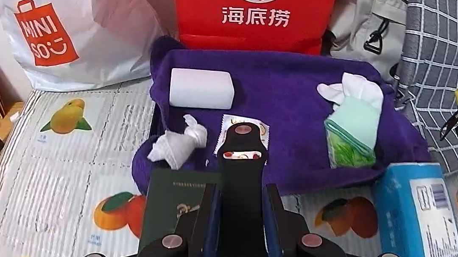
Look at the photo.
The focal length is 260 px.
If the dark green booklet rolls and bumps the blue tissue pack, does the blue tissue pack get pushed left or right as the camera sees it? Right.
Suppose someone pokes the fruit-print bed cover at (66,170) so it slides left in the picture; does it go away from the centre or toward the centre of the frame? Away from the centre.
